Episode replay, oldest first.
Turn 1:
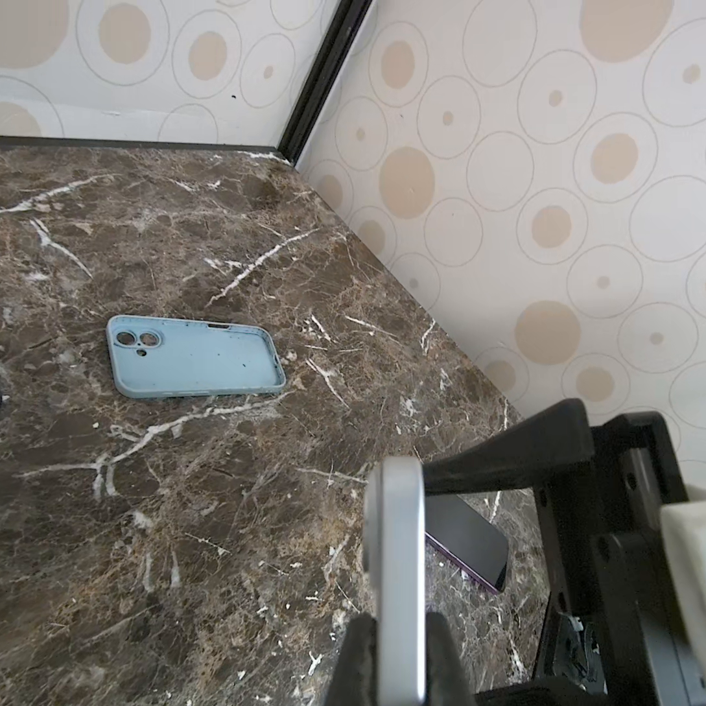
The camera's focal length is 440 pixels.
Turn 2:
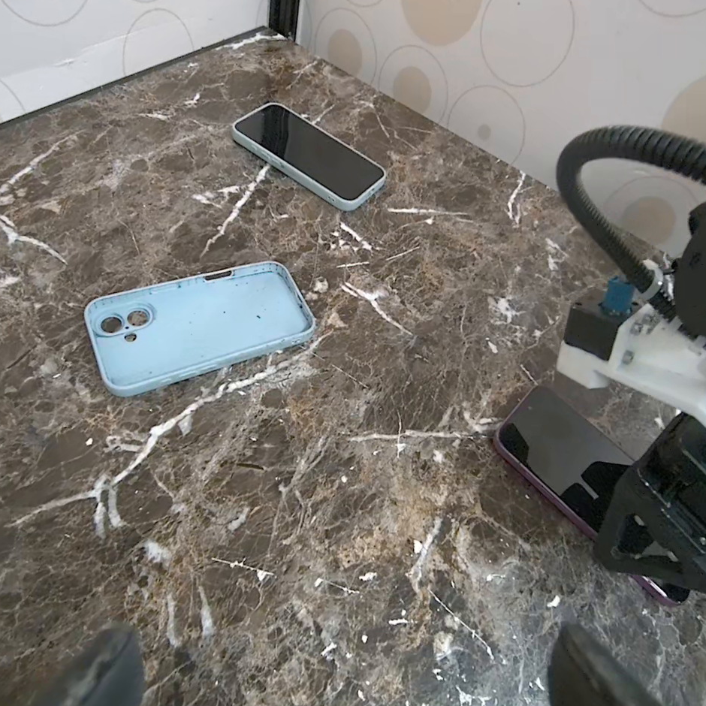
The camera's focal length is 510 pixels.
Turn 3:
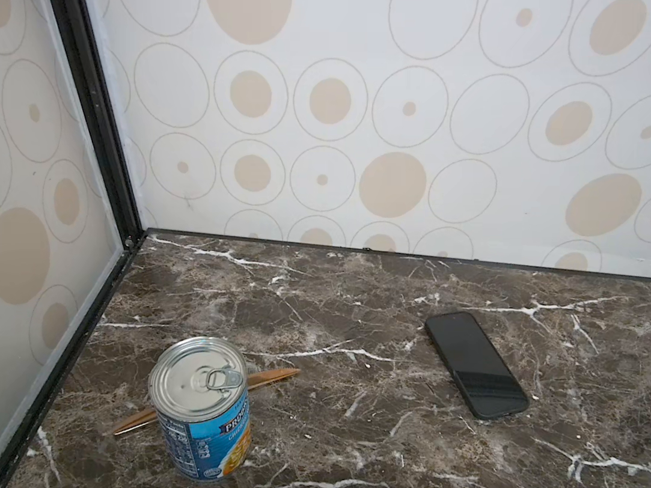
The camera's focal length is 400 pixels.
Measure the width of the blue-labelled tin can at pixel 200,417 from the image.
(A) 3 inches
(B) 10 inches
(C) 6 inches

A

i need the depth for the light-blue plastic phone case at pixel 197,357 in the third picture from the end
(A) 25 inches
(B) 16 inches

B

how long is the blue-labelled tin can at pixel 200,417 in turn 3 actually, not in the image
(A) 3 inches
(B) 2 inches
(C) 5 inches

C

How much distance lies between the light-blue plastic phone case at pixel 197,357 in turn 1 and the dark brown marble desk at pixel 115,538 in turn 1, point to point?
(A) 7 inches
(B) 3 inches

A

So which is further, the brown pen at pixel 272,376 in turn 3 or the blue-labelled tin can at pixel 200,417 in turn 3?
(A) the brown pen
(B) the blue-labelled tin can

A

